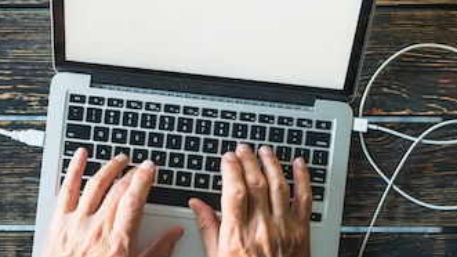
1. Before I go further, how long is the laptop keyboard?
0.26 m.
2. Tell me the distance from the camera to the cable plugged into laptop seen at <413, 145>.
1.24 m.
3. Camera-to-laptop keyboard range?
1.21 m.
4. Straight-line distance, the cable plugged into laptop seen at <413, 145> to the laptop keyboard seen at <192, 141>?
0.23 m.
